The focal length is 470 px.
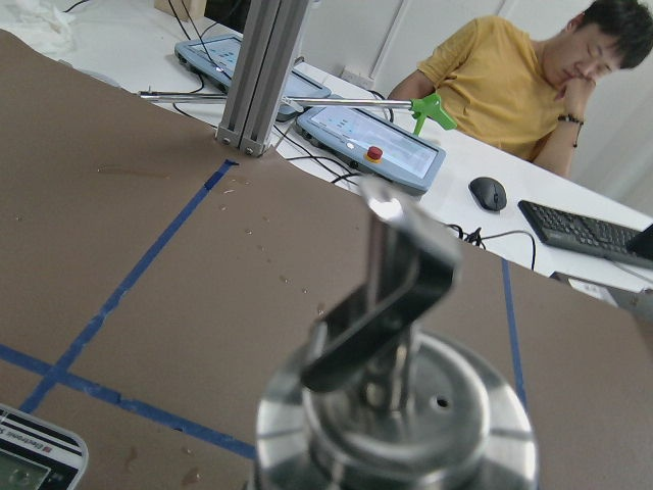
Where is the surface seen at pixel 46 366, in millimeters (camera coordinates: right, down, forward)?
(-204, 90, 342)

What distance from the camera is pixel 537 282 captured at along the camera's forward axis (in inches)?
26.04

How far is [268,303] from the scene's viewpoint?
46.1cm

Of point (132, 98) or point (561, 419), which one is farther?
point (132, 98)

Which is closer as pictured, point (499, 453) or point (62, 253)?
point (499, 453)

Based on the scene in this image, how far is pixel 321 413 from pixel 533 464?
2.92 inches

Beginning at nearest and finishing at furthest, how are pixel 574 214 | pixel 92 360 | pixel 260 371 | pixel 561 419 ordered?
1. pixel 92 360
2. pixel 260 371
3. pixel 561 419
4. pixel 574 214

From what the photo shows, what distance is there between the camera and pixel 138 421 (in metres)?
0.337

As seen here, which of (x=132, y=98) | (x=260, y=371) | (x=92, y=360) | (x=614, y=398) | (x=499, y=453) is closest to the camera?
(x=499, y=453)

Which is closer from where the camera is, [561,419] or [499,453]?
[499,453]

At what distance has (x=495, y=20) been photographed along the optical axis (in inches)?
55.77

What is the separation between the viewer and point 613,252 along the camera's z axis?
1.019 meters

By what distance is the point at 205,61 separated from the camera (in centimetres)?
98.3

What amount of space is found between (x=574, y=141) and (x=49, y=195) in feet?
4.400

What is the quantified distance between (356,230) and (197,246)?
0.684 feet

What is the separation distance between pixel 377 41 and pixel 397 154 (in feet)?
5.363

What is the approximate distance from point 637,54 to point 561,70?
0.184 metres

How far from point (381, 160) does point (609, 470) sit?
0.631 metres

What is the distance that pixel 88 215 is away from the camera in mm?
463

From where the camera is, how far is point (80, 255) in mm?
425

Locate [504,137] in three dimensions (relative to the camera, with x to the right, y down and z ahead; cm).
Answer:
(51.5, -30.9, 137.4)

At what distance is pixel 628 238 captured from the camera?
3.615 feet

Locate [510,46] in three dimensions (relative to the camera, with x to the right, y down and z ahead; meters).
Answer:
(0.543, -0.585, 1.399)
